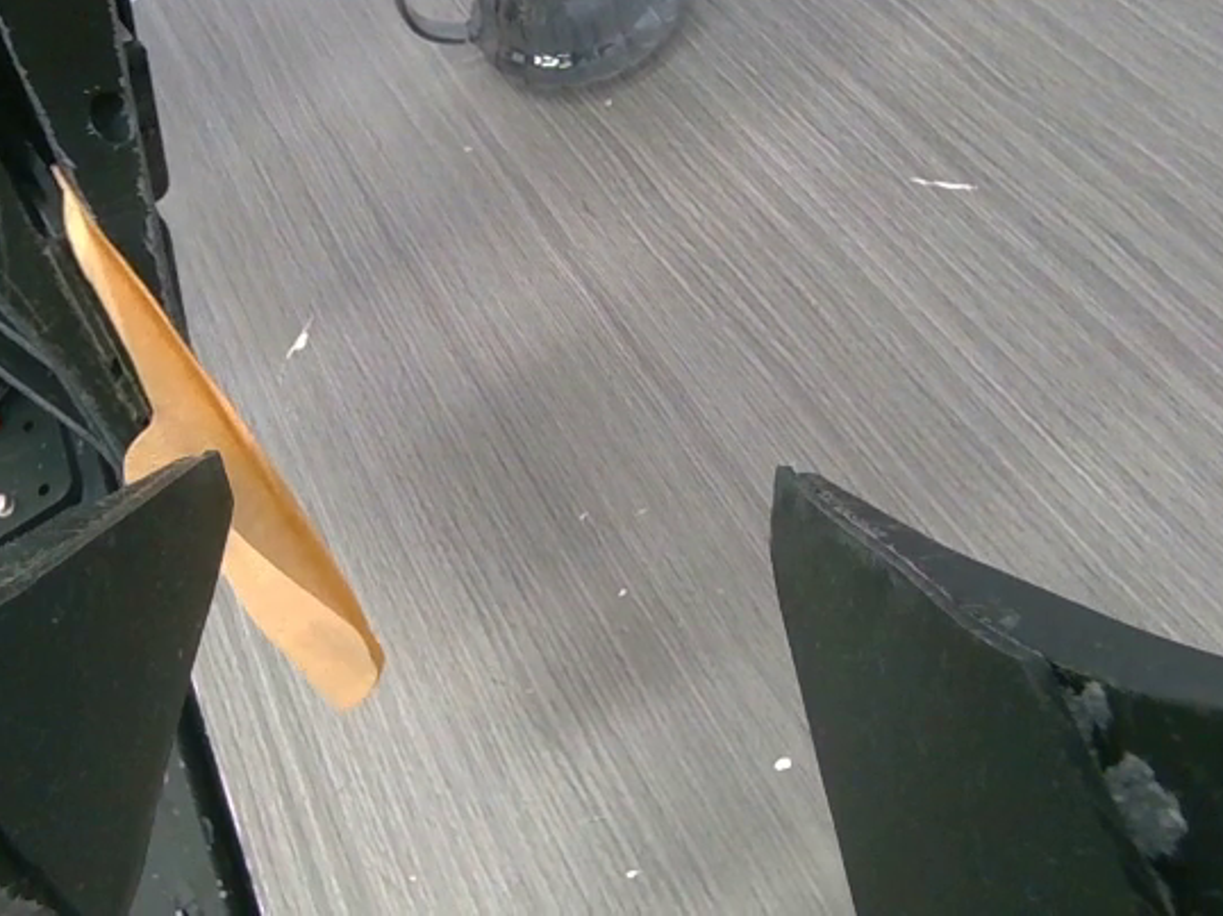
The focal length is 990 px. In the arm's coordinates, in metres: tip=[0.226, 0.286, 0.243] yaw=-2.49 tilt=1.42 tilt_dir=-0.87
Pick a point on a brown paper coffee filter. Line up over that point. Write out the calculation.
Brown paper coffee filter: pixel (283, 573)
Going straight down, the gripper lands at: (689, 742)
Error right in the picture ≈ -0.044 m
Error up in the picture ≈ -0.004 m
Picture right, in the arm's axes = (cos(yaw), sin(yaw)) = (cos(-2.49), sin(-2.49)) = (-0.795, -0.606)
Picture up, in the arm's axes = (-sin(yaw), cos(yaw)) = (0.606, -0.795)
Move = error right × picture right + error up × picture up = -0.044 × (-0.795, -0.606) + (-0.004) × (0.606, -0.795) = (0.033, 0.030) m
Target = tip + move = (0.226, 0.286) + (0.033, 0.030) = (0.259, 0.316) m
Length of the move = √(0.033² + 0.030²) = 0.045 m
Lined up to begin with (within 0.02 m)? 0.045 ≥ 0.02, so no
